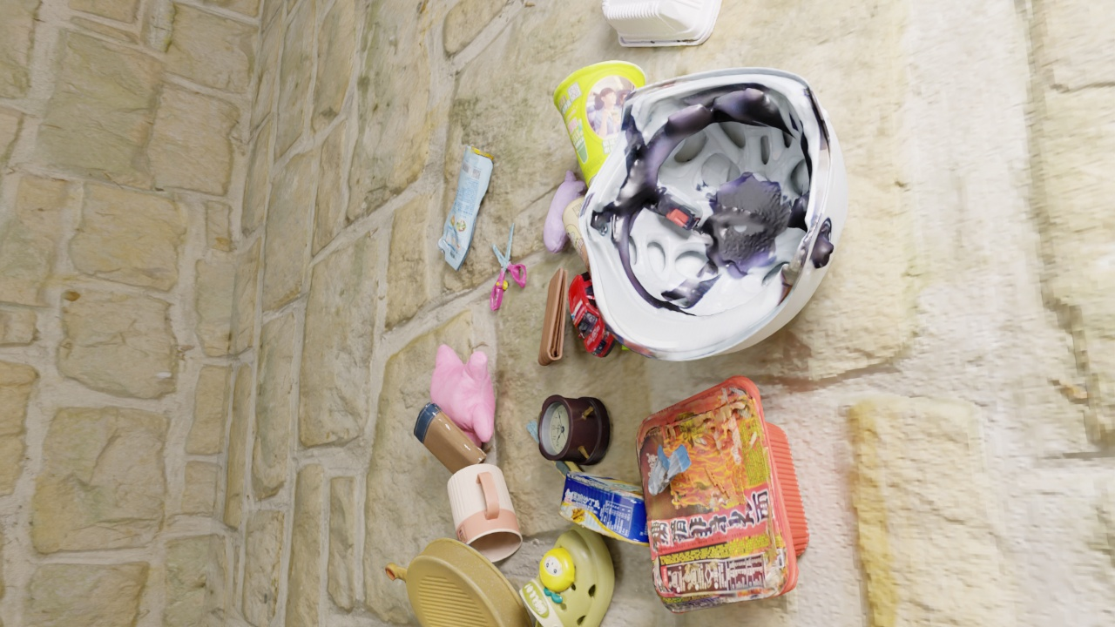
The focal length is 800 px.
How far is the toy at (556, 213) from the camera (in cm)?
104.1
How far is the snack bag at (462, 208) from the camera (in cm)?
128.5
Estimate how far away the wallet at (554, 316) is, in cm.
101.2
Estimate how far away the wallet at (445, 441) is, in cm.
112.9
